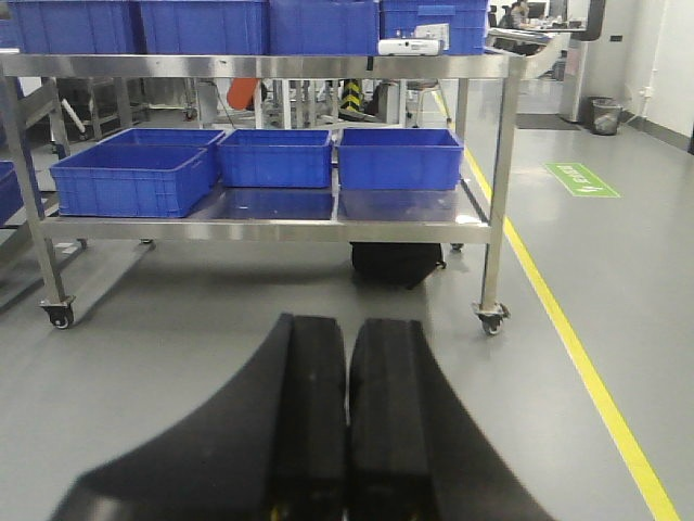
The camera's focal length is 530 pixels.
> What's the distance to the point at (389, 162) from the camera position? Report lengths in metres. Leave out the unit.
1.94
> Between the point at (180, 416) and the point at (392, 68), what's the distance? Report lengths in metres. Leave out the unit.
1.09
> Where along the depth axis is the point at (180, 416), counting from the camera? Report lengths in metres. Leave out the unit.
1.42
